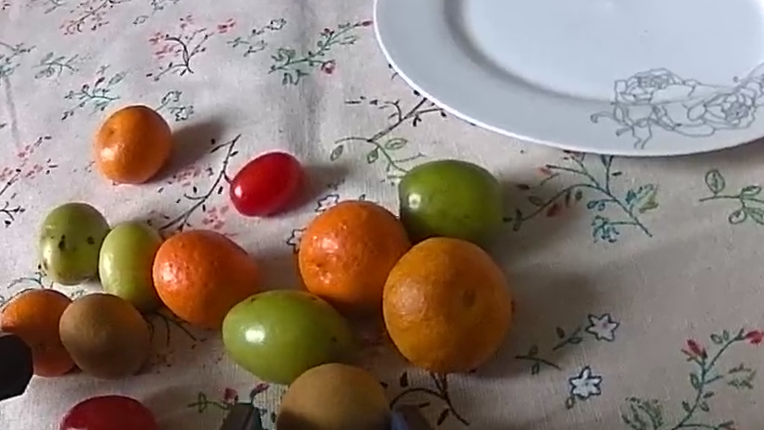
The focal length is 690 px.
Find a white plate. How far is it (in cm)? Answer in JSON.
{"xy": [613, 20], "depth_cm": 25.6}
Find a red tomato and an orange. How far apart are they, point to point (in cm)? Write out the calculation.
Red tomato: at (269, 183), depth ≈ 23.8 cm
Orange: at (448, 303), depth ≈ 16.7 cm
Offset in the image plane ≈ 6.2 cm
Depth offset = 23.8 - 16.7 = 7.1 cm
Total distance = √(offset in the image plane² + depth offset²) = √(6.2² + 7.1²) = 9.4 cm
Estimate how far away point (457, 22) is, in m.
0.275
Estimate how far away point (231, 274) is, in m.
0.202
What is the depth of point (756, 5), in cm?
23.7
